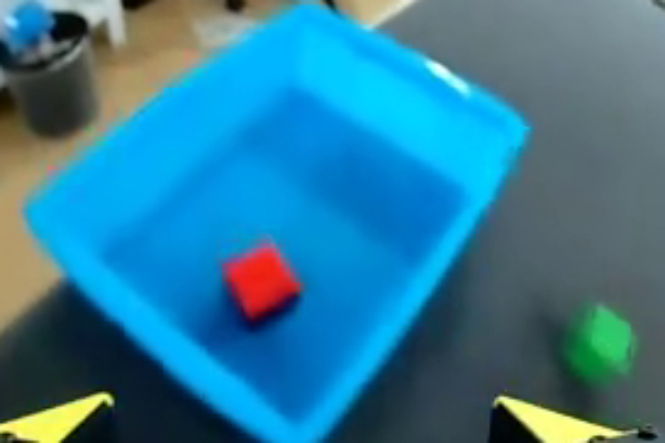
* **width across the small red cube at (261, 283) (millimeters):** 32
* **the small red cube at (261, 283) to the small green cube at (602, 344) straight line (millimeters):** 197
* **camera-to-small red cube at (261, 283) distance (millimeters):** 252
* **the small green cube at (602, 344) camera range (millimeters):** 253
